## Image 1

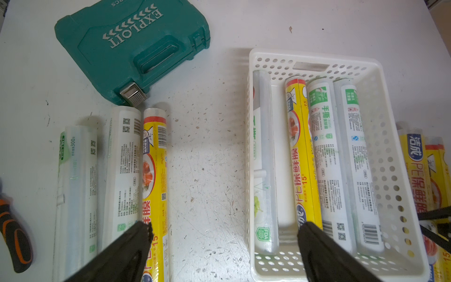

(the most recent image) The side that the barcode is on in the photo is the right.
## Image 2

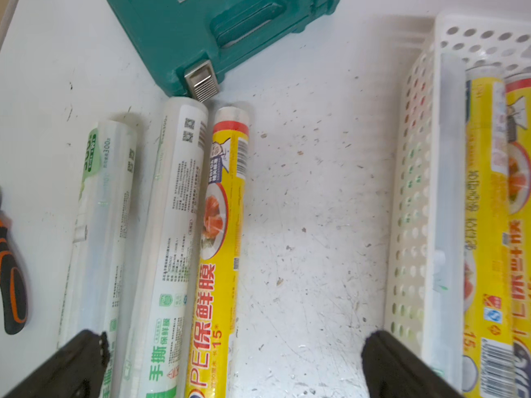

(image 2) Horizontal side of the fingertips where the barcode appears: right
